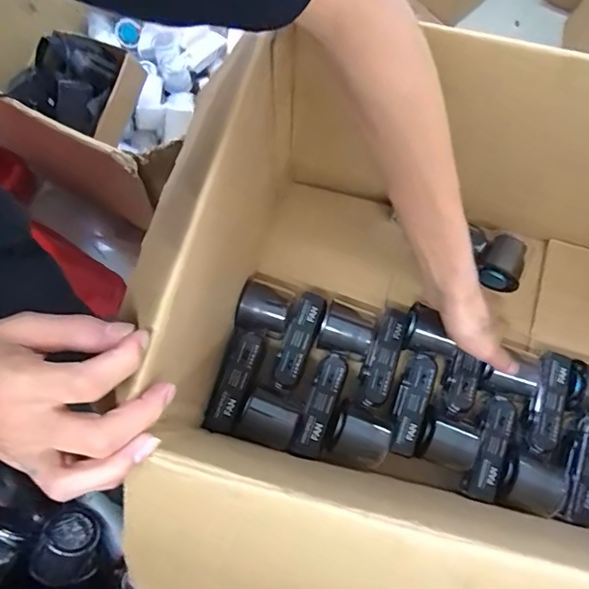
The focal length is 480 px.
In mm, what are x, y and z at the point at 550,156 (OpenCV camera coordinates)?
(235, -127, 437)

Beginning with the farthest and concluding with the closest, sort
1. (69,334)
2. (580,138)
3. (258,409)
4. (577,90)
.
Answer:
(258,409) > (580,138) > (577,90) > (69,334)

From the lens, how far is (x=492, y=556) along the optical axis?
254 mm

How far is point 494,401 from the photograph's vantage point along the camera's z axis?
507mm

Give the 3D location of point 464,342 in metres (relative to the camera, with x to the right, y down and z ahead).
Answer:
(0.158, 0.045, 0.442)

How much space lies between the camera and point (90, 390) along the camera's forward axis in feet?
0.779

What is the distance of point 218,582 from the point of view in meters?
0.332

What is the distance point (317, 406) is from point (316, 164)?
0.280 metres

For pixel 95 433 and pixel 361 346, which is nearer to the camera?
pixel 95 433

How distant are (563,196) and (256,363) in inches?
14.03

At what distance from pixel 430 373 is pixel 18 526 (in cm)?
47.1

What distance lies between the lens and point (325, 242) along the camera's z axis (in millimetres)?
587

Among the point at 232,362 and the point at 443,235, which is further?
the point at 232,362

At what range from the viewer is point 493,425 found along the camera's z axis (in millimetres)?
498

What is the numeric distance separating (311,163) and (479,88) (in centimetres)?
22.1

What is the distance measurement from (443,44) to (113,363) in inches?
12.77

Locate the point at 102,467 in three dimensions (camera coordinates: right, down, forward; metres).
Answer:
(-0.099, 0.089, 0.245)

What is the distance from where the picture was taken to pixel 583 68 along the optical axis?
0.338 meters

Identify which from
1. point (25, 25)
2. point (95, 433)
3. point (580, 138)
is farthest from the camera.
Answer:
point (25, 25)

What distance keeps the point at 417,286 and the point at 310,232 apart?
0.475 feet

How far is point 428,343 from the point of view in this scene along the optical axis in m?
0.521

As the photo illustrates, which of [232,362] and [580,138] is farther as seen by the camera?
[232,362]

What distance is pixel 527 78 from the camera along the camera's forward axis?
36.3 cm
